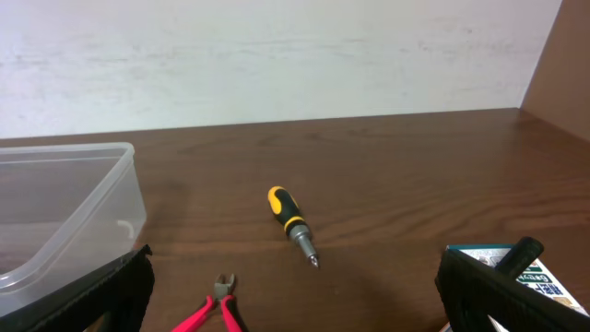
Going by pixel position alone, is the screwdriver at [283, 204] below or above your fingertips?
Above.
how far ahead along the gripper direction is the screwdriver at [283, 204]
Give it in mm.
228 millimetres.
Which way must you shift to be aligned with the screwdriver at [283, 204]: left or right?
Left.
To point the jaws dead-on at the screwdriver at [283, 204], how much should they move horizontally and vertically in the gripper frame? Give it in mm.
Left 12 millimetres, down 116 millimetres.
